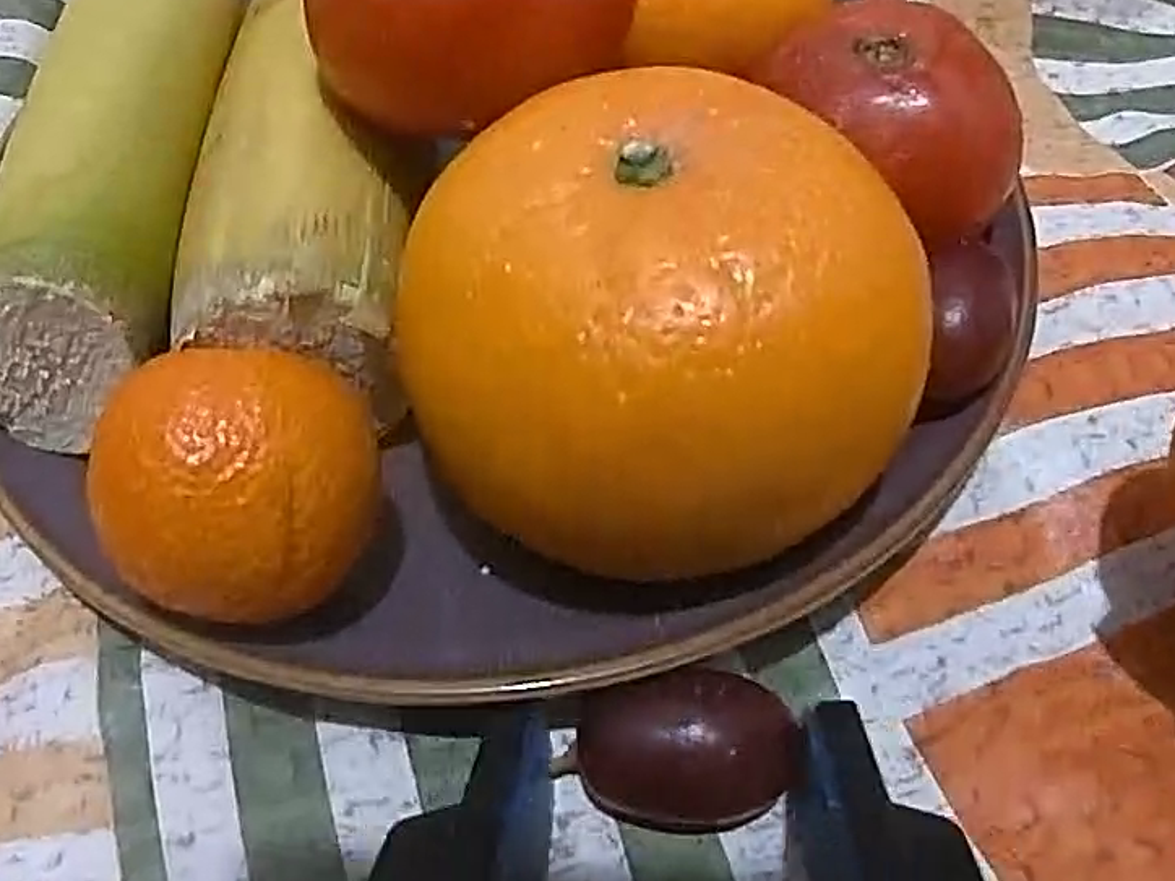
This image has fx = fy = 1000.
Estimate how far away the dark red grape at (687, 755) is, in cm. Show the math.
Actual size ≈ 2.1 cm
Edges: (687, 667), (687, 834)
Size in the image = 834 - 667 = 167 px
Depth = focal length * actual size / size in the image = 1000 * 2.1 / 167 = 12.6 cm
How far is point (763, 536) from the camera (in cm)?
11.6
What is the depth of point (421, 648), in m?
0.122
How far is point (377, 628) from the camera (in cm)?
12.3
